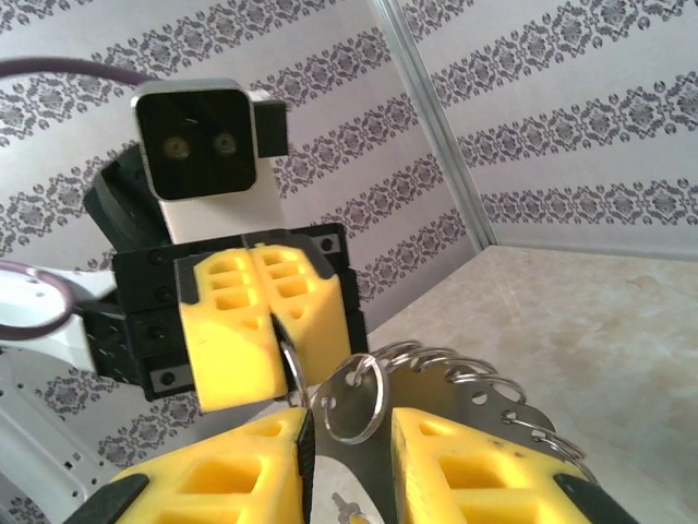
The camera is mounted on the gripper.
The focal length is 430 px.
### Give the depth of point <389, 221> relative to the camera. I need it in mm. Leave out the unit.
896

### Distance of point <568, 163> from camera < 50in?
Yes

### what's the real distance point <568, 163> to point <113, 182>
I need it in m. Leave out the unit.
0.689

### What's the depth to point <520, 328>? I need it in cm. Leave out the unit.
62.8

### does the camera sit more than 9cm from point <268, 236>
Yes

